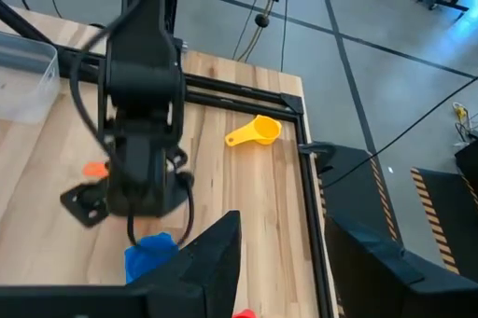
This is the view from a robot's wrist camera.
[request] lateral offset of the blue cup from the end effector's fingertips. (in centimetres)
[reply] 18.5 to the left
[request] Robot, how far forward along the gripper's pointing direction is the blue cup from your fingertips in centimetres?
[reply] 29.9
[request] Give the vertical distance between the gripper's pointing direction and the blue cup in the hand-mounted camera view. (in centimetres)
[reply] 23.9 down
